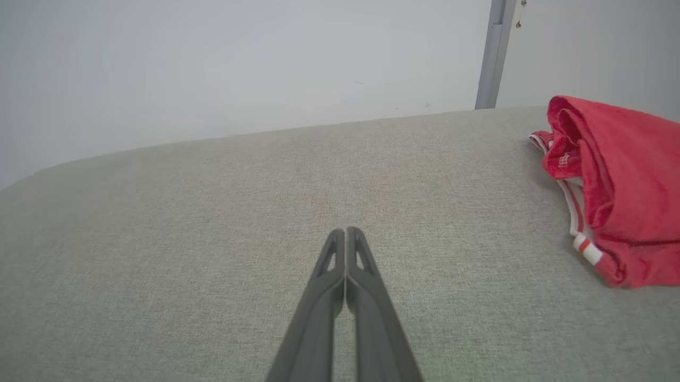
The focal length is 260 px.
The spot at pixel (302, 280) has a depth from the camera of 19.3 centimetres.
Of the spot at pixel (175, 87) and the spot at pixel (173, 307), the camera is farther from the spot at pixel (175, 87).
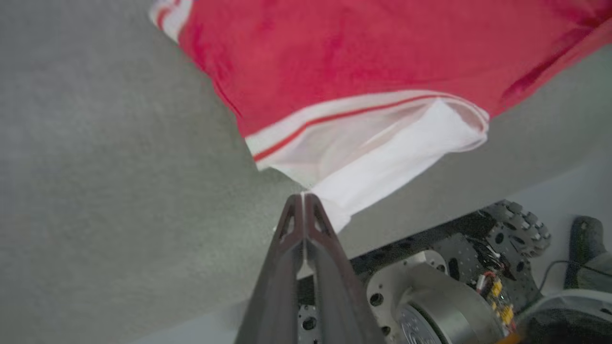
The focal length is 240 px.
The spot at pixel (381, 112) has a depth from the camera of 15.6 centimetres.
